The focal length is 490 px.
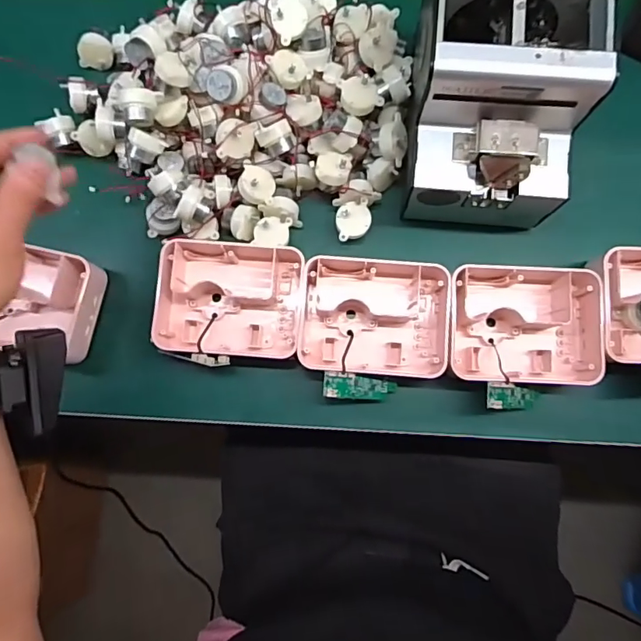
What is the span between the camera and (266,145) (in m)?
0.435

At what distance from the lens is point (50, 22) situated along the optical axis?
0.544m

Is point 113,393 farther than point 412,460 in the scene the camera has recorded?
No

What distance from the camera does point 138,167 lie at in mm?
467

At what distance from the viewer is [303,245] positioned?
48.0 cm

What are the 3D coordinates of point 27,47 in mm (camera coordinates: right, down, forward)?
(-326, -303, 549)

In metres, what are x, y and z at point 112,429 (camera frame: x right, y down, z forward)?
(-0.427, 0.224, 1.012)

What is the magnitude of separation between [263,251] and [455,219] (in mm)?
178

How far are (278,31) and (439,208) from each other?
8.28 inches

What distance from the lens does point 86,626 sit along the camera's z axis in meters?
0.851

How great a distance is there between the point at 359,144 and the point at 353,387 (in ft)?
0.711

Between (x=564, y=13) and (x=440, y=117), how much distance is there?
0.388 ft

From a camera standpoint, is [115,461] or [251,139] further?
[115,461]

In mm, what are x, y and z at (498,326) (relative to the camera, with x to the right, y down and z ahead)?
(163, 5, 452)

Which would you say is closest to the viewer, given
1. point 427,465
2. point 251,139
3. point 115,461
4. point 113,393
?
point 251,139

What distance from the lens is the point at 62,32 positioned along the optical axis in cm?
54.9

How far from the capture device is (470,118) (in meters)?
0.394

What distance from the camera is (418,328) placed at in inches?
17.97

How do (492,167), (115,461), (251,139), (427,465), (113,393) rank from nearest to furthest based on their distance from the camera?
1. (492,167)
2. (251,139)
3. (113,393)
4. (427,465)
5. (115,461)

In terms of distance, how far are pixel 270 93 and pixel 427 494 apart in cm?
44.4

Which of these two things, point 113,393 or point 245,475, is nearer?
point 113,393

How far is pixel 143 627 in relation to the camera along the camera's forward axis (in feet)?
2.776

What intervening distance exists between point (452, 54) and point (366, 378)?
257 millimetres
